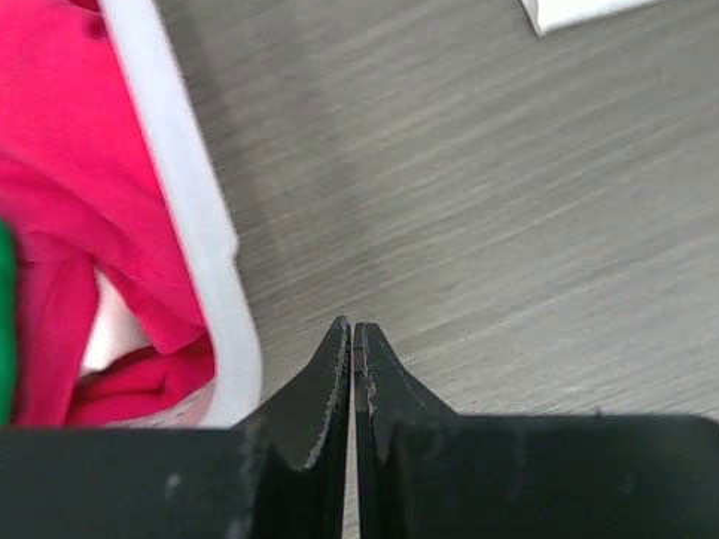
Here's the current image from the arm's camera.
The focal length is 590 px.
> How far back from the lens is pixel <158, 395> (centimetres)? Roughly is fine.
24
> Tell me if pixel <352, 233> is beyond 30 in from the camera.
No
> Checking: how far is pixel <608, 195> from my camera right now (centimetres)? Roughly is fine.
26
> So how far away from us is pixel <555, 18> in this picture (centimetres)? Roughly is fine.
26
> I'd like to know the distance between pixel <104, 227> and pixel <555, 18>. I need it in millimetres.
210
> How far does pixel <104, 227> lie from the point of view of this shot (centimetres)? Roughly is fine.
22
